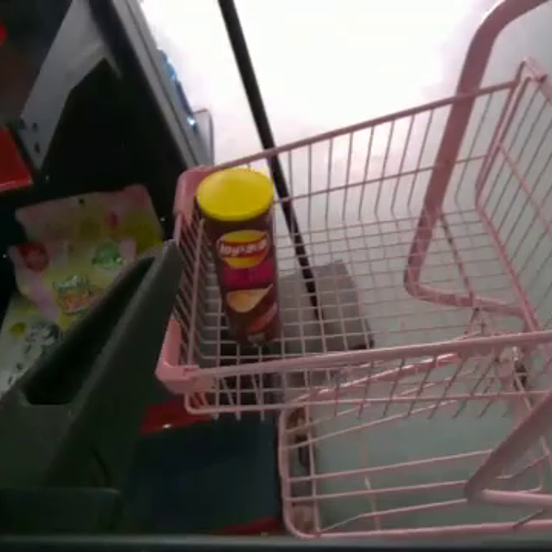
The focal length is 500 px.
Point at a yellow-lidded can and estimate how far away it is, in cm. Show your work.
Position in the image: (233, 198)
Opposite edges: (215, 258), (275, 255)
Size in the image = √((275 − 215)² + (258 − 255)²) = 60 px
Real size ≈ 5.7 cm
Distance = focal length × real size / size in the image = 500 × 5.7 / 60 = 47.5 cm
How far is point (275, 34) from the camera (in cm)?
247.8
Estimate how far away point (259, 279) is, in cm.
51.1
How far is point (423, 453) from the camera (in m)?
1.078
